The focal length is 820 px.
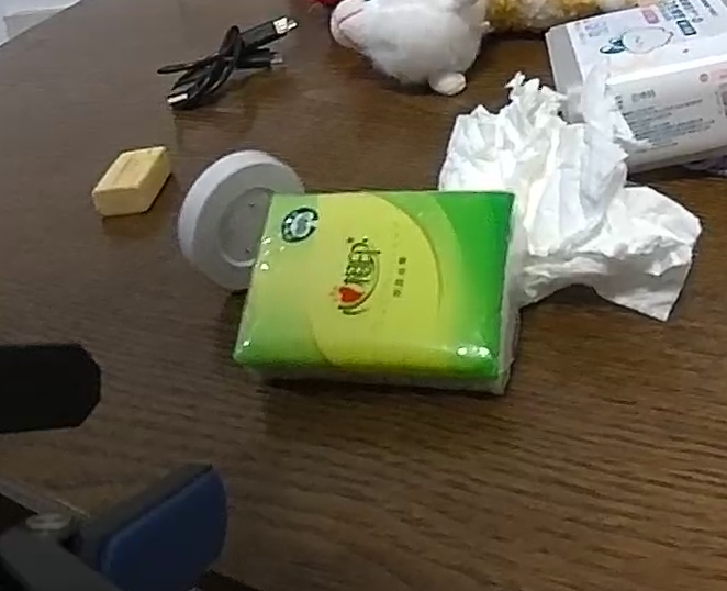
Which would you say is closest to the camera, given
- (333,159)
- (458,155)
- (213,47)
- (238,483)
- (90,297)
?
(238,483)

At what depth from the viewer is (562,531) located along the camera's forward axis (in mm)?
161

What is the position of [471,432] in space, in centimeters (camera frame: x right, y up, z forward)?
(2.5, -3.2, 18.8)

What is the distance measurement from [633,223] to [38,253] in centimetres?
21.3

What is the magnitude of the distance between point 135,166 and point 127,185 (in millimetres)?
14

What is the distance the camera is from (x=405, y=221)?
0.663 feet

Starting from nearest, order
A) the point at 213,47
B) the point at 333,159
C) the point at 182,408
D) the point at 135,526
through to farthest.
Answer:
the point at 135,526 → the point at 182,408 → the point at 333,159 → the point at 213,47

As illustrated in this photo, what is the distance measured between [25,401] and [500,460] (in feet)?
0.34

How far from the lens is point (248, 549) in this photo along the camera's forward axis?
17.2 centimetres

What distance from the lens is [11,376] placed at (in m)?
0.16

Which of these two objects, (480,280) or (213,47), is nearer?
(480,280)

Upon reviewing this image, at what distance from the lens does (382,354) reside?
188mm

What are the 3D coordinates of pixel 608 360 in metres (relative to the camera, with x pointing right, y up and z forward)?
(0.061, -0.017, 0.198)

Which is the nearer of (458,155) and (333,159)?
(458,155)

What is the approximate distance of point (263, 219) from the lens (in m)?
0.24

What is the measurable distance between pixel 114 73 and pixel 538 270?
32.8cm

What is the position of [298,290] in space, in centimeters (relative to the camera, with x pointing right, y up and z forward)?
(-1.6, 0.1, 20.1)

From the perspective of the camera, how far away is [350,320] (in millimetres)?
192

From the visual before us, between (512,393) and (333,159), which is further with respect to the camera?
(333,159)

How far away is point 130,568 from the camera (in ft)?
0.33

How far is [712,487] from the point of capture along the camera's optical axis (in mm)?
161

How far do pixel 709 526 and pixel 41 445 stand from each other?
6.66 inches

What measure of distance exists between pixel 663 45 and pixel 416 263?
0.11 m
